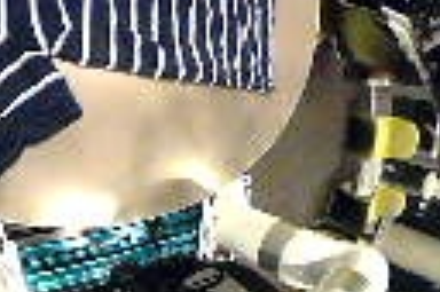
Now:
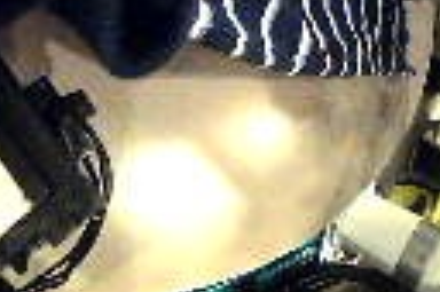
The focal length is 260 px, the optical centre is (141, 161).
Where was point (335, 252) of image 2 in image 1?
[213, 252]
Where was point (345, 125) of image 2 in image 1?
[193, 133]
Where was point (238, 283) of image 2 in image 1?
[122, 259]
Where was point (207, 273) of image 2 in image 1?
[83, 216]
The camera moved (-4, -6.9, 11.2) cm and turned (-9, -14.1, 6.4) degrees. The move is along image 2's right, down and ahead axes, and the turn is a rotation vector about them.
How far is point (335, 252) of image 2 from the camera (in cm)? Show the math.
Match in image 1: (213, 252)
Lens distortion: too large to triangulate
Depth by eye ~ 35.4 cm
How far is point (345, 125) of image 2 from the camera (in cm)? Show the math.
Match in image 1: (193, 133)
Lens distortion: too large to triangulate
Depth by eye ~ 19.6 cm
